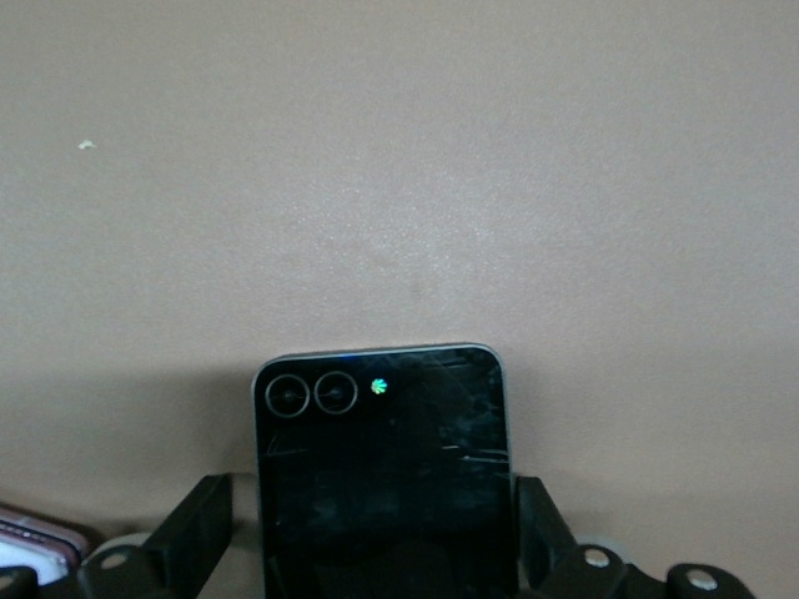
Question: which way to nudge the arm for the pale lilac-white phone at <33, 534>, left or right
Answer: I'm going with left.

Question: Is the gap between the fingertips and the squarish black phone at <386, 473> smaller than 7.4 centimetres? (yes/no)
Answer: Yes

